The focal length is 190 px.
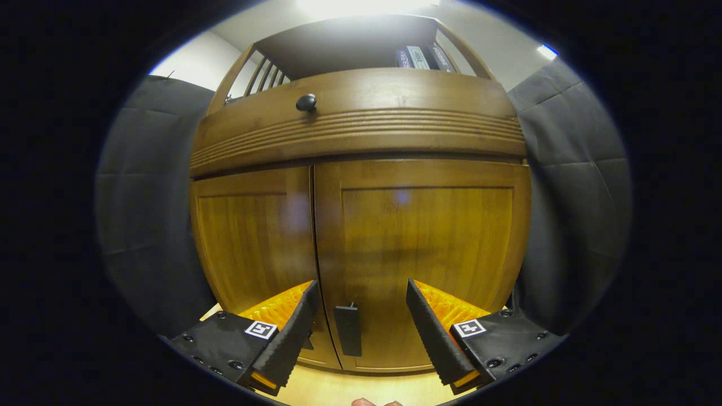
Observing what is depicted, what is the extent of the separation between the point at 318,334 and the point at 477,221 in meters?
0.300

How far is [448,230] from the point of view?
181mm

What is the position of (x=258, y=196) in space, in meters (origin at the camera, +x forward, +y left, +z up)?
(0.209, 0.136, 0.016)

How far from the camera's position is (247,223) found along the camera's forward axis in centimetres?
21.6

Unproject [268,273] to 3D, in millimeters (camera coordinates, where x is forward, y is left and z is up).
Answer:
(219, 134, -106)

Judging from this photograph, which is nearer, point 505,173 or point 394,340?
point 505,173

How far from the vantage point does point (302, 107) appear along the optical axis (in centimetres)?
17.5

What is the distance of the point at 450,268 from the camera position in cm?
18.4

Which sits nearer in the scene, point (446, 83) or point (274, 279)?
point (446, 83)

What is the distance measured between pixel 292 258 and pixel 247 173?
14.3 cm

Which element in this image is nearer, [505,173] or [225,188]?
[505,173]

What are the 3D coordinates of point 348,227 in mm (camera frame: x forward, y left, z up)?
(196, 15, -25)

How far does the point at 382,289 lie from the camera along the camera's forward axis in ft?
0.650

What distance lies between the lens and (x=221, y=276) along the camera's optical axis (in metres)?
0.241

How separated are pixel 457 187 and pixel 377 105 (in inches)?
5.40

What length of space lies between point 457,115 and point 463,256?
0.186m

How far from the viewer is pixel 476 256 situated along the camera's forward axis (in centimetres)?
17.8

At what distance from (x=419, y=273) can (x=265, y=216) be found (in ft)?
0.669

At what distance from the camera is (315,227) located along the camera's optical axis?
20.2 centimetres

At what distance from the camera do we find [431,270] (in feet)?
0.615

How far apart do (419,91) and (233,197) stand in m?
0.297
